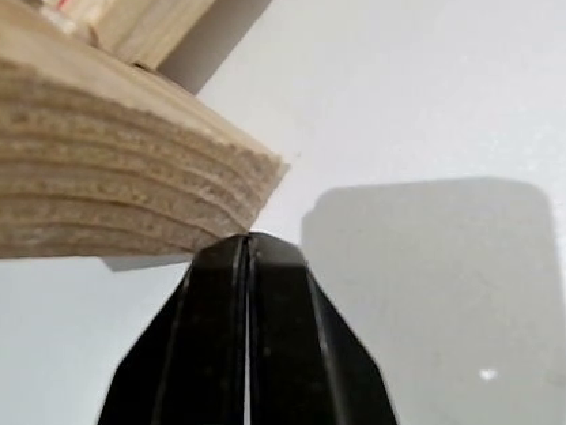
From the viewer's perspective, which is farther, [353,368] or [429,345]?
[429,345]

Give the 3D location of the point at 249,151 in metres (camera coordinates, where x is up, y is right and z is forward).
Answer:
(0.015, -0.008, 0.099)

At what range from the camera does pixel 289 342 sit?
64 millimetres

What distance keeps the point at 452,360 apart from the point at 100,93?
89 millimetres

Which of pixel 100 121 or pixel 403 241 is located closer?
pixel 100 121

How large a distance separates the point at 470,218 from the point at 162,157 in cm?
6.9

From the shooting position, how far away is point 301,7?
11.8 centimetres

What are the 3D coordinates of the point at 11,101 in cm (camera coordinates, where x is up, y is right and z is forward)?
(1.7, -4.0, 5.9)

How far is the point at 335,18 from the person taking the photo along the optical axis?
0.11 metres

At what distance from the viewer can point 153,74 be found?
11.2 cm

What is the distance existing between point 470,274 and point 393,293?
17 mm

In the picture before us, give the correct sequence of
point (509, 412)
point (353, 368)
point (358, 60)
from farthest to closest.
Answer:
point (358, 60) > point (509, 412) > point (353, 368)

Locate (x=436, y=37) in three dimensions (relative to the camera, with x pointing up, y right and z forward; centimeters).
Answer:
(4.3, 3.7, 10.6)

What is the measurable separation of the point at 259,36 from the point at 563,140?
0.08 m

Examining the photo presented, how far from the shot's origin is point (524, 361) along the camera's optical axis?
0.294 feet

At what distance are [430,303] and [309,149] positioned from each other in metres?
0.05

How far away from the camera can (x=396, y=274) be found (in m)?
0.10

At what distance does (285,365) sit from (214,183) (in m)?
0.05

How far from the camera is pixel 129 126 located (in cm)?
7.1

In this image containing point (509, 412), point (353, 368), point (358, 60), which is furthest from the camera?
point (358, 60)

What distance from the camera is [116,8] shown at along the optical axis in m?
0.10

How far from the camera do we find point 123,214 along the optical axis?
0.259 feet
